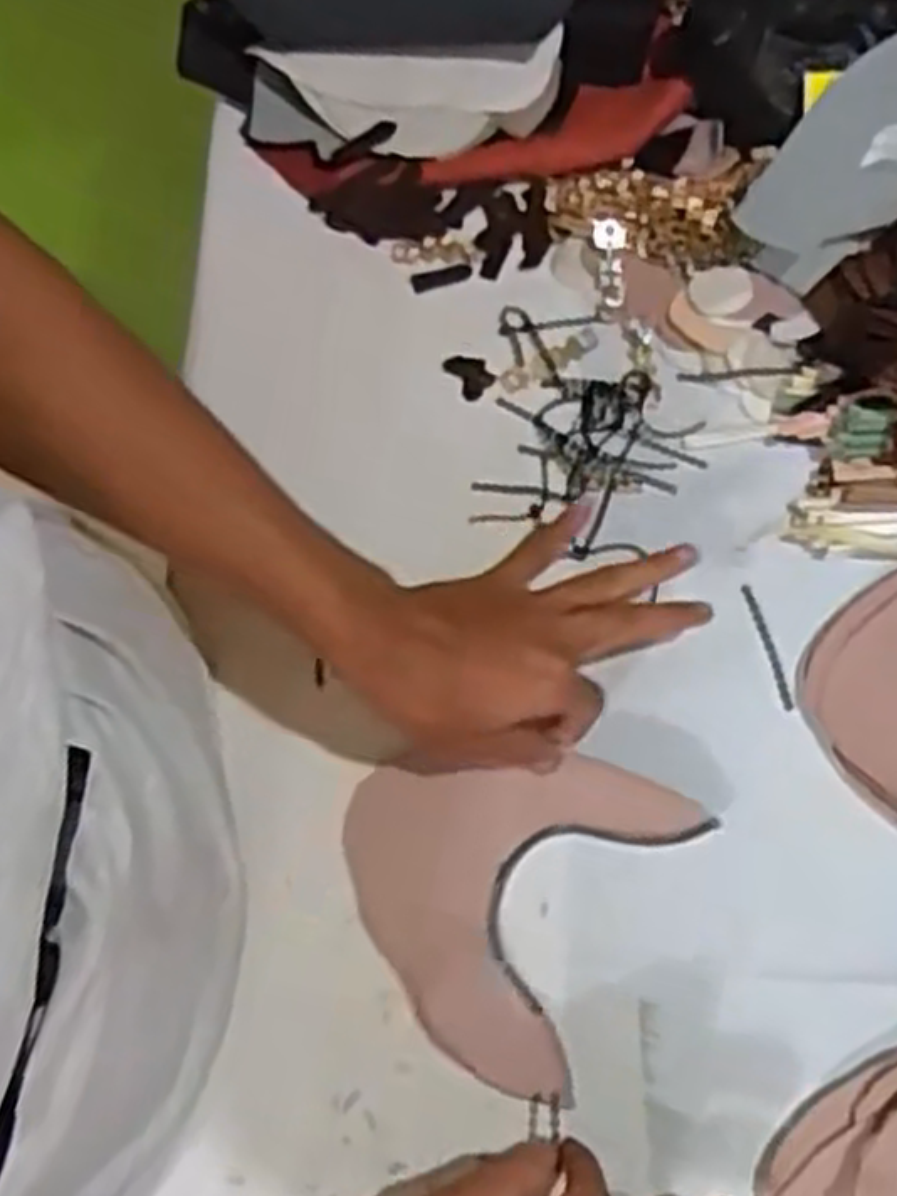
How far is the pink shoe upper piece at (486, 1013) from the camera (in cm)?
61.2
